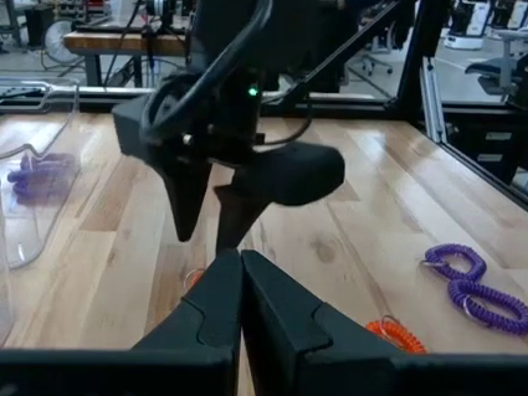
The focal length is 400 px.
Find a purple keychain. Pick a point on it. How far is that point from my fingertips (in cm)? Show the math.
Where the fingertips would meet: at (247, 272), depth: about 11.0 cm
Purple keychain: at (464, 288), depth: about 31.9 cm
Ahead = object depth - fingertip depth = 31.9 - 11.0 = 20.9 cm
Right of the fingertips: about 19.3 cm
Down from the fingertips: about 5.0 cm
Distance = sqrt(ahead^2 + right^2 + down^2) = sqrt(20.9^2 + 19.3^2 + 5.0^2) = 28.9 cm
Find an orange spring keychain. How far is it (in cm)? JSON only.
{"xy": [395, 332], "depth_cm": 27.3}
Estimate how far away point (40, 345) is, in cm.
26.3
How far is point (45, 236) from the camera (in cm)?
37.3
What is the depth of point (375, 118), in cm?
71.2
